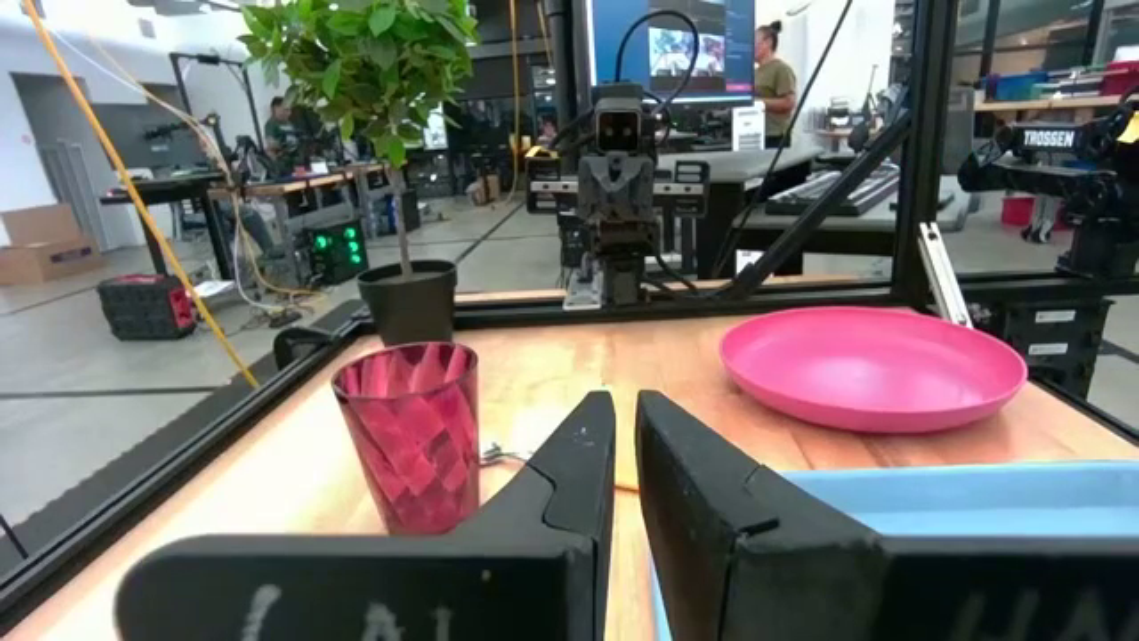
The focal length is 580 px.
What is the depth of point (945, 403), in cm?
48.6
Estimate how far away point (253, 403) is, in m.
0.564
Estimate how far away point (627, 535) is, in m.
0.369
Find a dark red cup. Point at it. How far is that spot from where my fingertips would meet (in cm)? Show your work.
Where the fingertips would meet: pixel (627, 427), depth ≈ 11.0 cm
Dark red cup: pixel (417, 469), depth ≈ 33.9 cm
Forward = object depth - fingertip depth = 33.9 - 11.0 = 22.9 cm
Right of the fingertips ≈ -10.2 cm
Down from the fingertips ≈ 6.5 cm
Straight-line distance = √(forward² + right² + down²) = √(22.9² + (-10.2)² + 6.5²) = 25.9 cm
